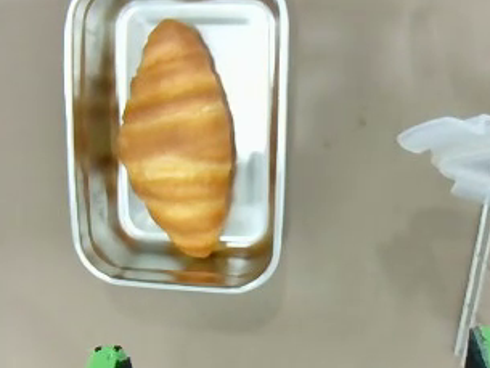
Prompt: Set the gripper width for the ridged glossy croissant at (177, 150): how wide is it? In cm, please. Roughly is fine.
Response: approx. 7 centimeters

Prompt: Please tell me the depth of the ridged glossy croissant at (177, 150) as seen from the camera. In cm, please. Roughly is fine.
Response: approx. 33 centimeters

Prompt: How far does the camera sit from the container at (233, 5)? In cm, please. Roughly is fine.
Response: approx. 35 centimeters

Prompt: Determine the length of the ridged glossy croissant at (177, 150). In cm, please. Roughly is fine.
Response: approx. 14 centimeters

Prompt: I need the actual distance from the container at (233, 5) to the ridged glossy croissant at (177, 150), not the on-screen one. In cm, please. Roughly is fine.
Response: approx. 10 centimeters

